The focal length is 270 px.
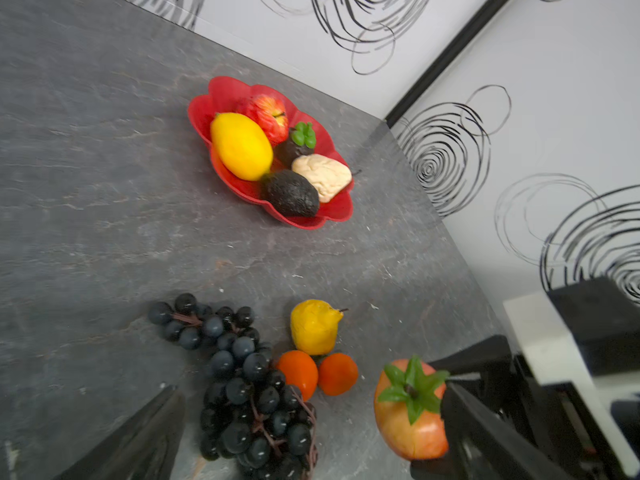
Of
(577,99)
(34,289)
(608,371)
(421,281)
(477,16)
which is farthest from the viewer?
(477,16)

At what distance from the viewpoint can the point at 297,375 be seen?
0.244 metres

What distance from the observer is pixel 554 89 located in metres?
0.617

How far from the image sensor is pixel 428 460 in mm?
168

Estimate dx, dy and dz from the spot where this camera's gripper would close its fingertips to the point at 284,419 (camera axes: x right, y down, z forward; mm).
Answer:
(-25, 75, 109)

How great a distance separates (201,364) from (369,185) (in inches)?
18.39

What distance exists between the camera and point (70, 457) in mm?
166

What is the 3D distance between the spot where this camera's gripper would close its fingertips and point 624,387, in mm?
139

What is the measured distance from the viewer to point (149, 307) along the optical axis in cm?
23.3

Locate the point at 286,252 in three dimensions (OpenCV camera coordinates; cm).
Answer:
(-4.5, 1.6, 35.6)

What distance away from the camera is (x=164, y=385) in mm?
212

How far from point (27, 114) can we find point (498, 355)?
1.490 ft

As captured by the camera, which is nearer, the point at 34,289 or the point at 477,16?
the point at 34,289

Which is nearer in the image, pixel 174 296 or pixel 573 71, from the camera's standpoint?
pixel 174 296

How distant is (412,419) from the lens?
163 mm

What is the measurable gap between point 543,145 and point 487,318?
39.3cm

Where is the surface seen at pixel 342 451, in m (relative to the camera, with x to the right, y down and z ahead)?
(0.023, 0.201, 0.271)

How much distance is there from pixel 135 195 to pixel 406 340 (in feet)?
1.302

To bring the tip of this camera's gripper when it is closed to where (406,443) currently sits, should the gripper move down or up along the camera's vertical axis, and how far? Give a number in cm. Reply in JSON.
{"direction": "down", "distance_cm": 6.6}

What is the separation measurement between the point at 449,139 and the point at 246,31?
58.9 centimetres

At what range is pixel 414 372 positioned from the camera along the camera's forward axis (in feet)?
0.612

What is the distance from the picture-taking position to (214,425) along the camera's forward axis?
197mm

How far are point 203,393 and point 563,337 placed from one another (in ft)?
0.808

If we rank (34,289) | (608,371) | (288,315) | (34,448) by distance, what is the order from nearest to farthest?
(608,371) < (34,448) < (34,289) < (288,315)

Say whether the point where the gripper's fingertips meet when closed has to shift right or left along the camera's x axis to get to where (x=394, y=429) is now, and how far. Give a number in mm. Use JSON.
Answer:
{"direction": "right", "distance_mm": 50}

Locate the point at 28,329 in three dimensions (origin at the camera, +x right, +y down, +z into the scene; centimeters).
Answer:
(-20.4, 5.8, 18.3)

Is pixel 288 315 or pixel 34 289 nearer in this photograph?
pixel 34 289
